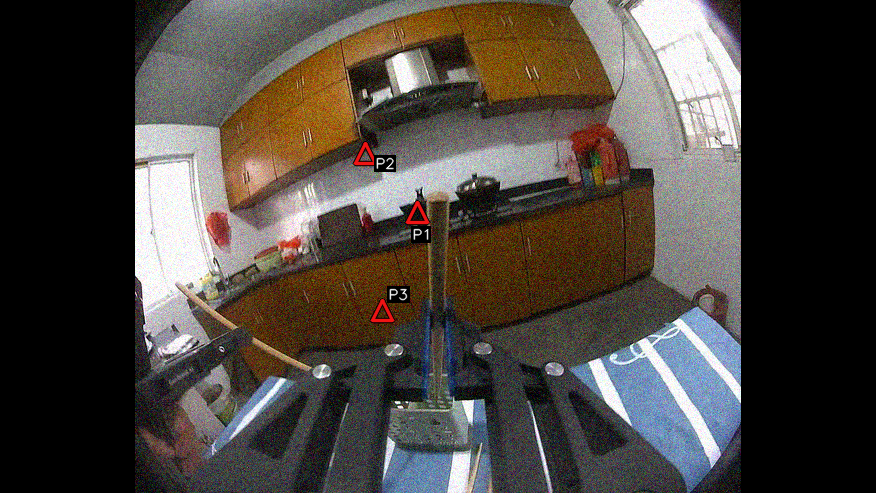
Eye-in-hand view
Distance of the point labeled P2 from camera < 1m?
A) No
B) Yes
A
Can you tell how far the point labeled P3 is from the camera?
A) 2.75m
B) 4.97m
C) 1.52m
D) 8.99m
C
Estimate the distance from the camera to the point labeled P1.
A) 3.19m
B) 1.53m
B
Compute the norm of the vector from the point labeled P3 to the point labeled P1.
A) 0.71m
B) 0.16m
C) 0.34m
A
